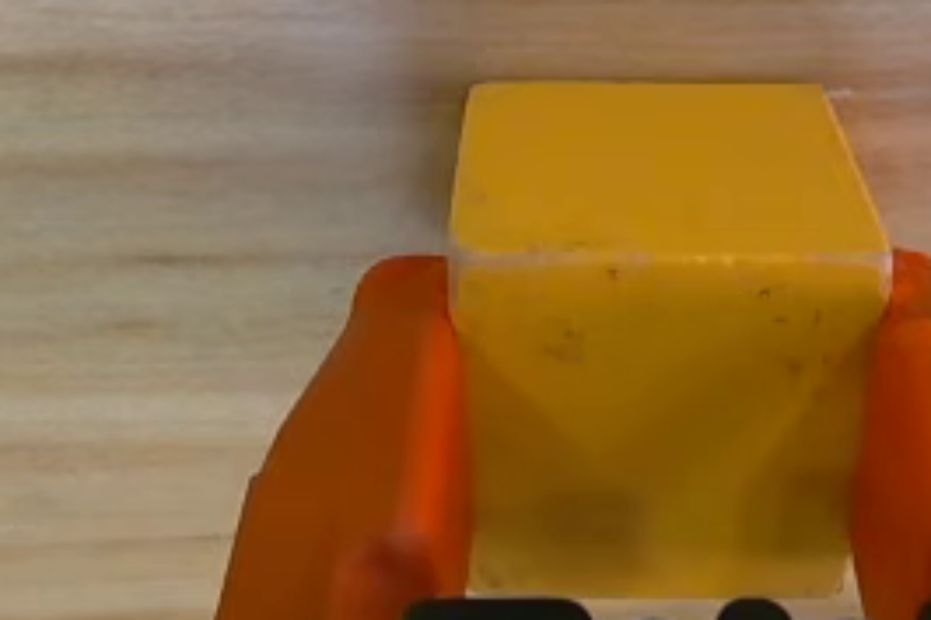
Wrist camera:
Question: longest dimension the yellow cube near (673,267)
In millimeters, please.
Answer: I'd say 53 mm.

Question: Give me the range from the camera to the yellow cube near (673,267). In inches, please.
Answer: Approximately 5 in.

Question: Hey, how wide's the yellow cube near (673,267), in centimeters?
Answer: About 4 cm, judging by the image.

